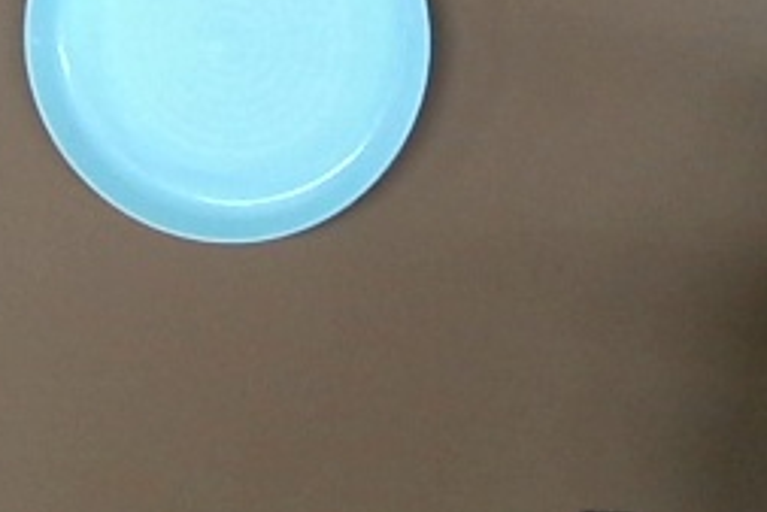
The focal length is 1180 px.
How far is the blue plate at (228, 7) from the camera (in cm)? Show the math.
Actual size ≈ 18.4 cm
Opposite edges: (25, 39), (428, 39)
Size in the image = 428 − 25 = 403 px
Distance from the camera = focal length × actual size ÷ size in the image = 1180 × 18.4 ÷ 403 = 53.9 cm
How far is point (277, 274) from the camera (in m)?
0.567
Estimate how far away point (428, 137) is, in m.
0.548
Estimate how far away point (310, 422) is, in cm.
57.9
